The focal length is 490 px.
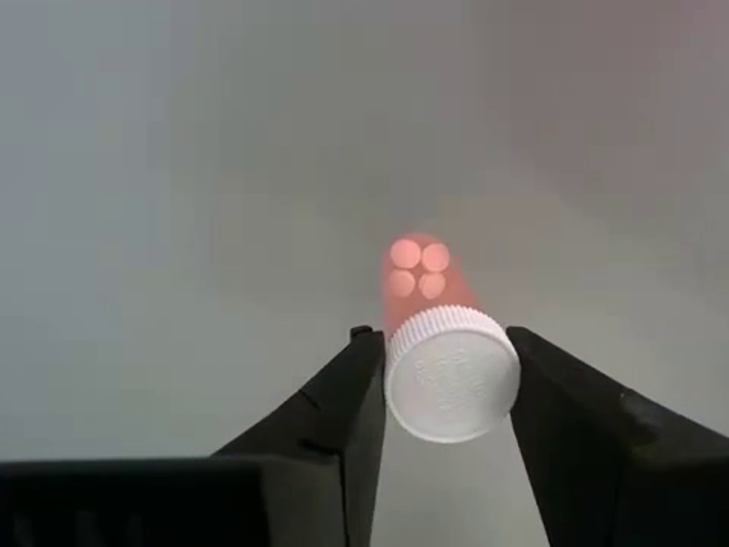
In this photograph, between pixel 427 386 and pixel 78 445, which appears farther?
pixel 78 445

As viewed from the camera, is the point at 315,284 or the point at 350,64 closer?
the point at 350,64

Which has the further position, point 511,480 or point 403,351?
point 511,480

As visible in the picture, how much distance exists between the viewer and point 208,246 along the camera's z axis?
0.167 metres

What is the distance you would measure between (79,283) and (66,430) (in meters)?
0.064

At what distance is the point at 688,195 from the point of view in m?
0.145

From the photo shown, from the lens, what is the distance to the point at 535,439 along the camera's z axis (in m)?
0.086

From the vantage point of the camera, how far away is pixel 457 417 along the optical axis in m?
0.093

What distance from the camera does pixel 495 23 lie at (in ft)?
0.443

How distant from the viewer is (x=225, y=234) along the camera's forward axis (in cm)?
16.5

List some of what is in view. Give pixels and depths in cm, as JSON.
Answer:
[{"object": "white cap", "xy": [451, 374], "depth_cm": 9.1}]

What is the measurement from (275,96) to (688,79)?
0.120 m

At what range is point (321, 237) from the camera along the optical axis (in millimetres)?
162

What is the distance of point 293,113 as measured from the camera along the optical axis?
14.9 cm

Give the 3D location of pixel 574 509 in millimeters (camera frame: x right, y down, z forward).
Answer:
(32, 36, 72)

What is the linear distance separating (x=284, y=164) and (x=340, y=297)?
0.046 meters

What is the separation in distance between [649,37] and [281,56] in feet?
0.342

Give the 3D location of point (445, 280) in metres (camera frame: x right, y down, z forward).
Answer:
(0.023, 0.002, 0.137)
